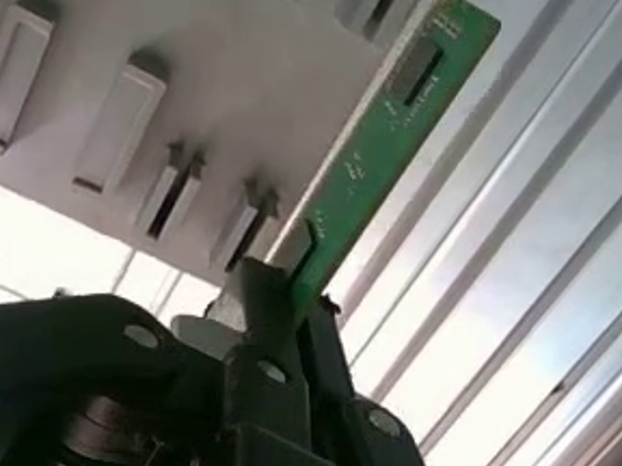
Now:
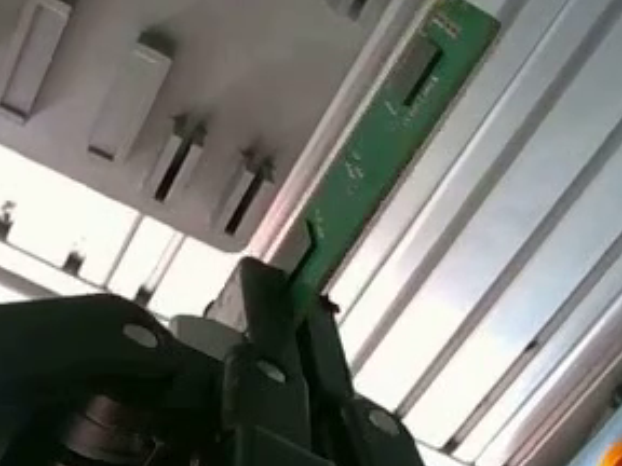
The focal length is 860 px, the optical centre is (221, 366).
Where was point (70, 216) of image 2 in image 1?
[55, 252]
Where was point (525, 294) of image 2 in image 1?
[553, 334]
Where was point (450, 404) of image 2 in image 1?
[470, 450]
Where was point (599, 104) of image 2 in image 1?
out of view
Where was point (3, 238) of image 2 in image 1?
out of view
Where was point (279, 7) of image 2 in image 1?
[286, 24]
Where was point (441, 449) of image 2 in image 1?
out of view
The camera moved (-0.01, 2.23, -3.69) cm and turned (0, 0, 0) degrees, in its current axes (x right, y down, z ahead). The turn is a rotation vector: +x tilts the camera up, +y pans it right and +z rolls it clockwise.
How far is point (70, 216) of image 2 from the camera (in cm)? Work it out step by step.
Same point in image 1: (55, 252)
Lens distortion: small
With the camera's turn undone = (55, 252) rotated by (0, 0, 0) degrees = (55, 252)
Disparity in y = 252 - 216 = 36 px
Pixels from centre = 252 - 366 = -114 px
Depth = (focal length · move down - pixels from centre · move ahead) / disparity = (860 · 2.23 - (-114) · (-3.69)) / 36 = (1917.8 - 420.66) / 36 = 1497.14 / 36 = 41.6 cm
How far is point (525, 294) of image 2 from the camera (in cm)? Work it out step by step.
Same point in image 1: (553, 334)
Lens distortion: small
With the camera's turn undone = (553, 334) rotated by (0, 0, 0) degrees = (553, 334)
Disparity in y = 334 - 294 = 40 px
Pixels from centre = 334 - 366 = -32 px
Depth = (focal length · move down - pixels from centre · move ahead) / disparity = (860 · 2.23 - (-32) · (-3.69)) / 40 = (1917.8 - 118.08) / 40 = 1799.72 / 40 = 45.0 cm
